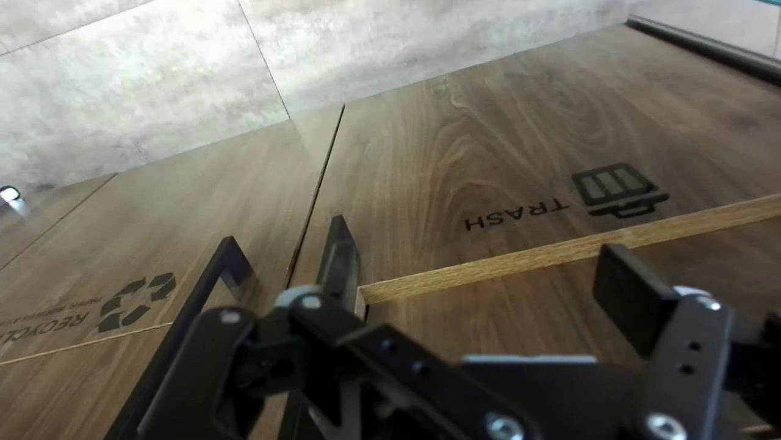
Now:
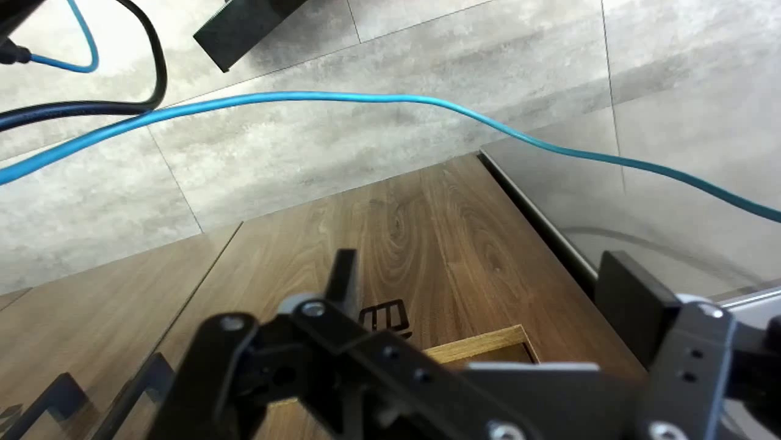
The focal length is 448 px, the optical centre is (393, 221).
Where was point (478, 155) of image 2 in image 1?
[629, 24]
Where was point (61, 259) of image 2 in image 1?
[140, 146]
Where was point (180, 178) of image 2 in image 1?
[269, 55]
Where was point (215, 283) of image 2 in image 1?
[347, 159]
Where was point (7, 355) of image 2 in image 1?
[126, 230]
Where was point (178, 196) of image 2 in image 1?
[265, 76]
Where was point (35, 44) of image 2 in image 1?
out of view
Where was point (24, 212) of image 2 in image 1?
[99, 92]
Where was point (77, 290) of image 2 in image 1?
[175, 172]
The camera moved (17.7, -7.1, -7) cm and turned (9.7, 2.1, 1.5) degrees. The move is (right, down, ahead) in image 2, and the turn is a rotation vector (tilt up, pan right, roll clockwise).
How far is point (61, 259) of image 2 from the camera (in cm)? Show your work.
Same point in image 1: (140, 146)
Lens distortion: small
Without the rotation = (140, 146) rotated by (-9.7, -2.1, -1.5) degrees = (120, 229)
Disparity in x = 120 − 61 = 59 px
Pixels from centre = 120 − 393 = -273 px
Depth = (focal length × move right − pixels from centre × move ahead) ÷ disparity = (448 × 17.7 − (-273) × (-7)) ÷ 59 = (7929.6 − 1911) ÷ 59 = 6018.6 ÷ 59 = 102.0 cm
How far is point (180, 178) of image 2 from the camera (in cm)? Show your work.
Same point in image 1: (269, 55)
Lens distortion: small
Without the rotation = (269, 55) rotated by (-9.7, -2.1, -1.5) degrees = (254, 139)
Disparity in x = 254 − 180 = 74 px
Pixels from centre = 254 − 393 = -139 px
Depth = (focal length × move right − pixels from centre × move ahead) ÷ disparity = (448 × 17.7 − (-139) × (-7)) ÷ 74 = (7929.6 − 973) ÷ 74 = 6956.6 ÷ 74 = 94.0 cm
